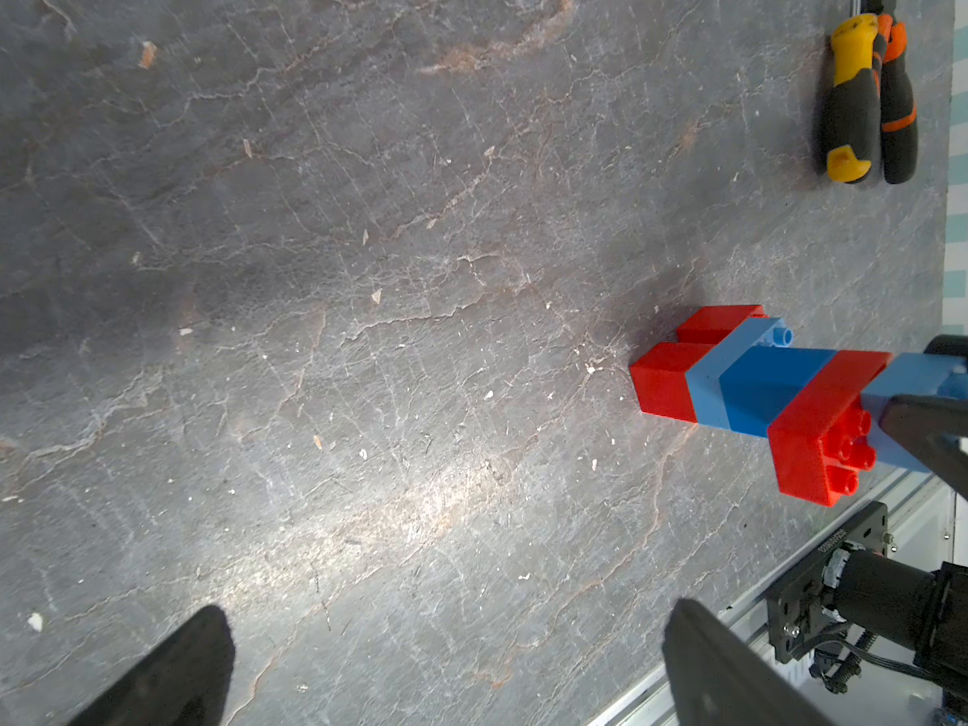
The left/right gap between the gripper fingers and the small blue brick at pixel (927, 375) measures 7 inches to the right.
The axial distance from the jaws to the small blue brick at pixel (927, 375) is 4 inches.
